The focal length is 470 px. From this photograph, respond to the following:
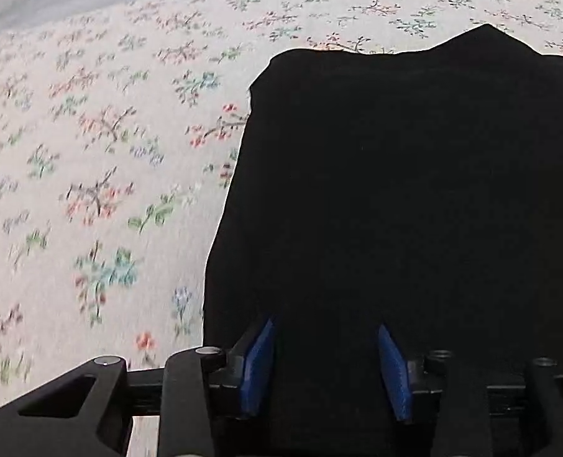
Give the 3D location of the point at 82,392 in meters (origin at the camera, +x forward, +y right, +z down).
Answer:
(0.089, -0.043, 0.035)

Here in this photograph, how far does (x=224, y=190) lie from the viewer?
0.872 feet

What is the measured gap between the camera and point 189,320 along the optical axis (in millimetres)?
207

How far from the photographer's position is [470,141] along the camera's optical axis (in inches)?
8.63

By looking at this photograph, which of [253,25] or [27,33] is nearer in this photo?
[253,25]

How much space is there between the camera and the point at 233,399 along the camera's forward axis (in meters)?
0.097

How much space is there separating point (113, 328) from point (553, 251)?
0.202 meters

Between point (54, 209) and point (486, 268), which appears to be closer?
point (486, 268)

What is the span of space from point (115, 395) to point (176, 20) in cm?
48.3

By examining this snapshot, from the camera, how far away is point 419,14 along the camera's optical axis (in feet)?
1.361

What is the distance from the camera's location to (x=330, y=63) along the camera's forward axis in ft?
0.966

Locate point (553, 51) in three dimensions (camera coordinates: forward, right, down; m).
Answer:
(0.339, 0.239, -0.159)

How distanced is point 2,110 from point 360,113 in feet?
1.225

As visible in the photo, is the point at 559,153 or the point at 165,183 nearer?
the point at 559,153

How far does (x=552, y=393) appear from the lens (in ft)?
0.239

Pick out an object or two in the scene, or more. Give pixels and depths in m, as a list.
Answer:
- black pants [451,199]: 0.197 m
- floral bedspread [48,199]: 0.287 m

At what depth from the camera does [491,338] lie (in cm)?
15.4

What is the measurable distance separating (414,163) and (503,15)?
315mm
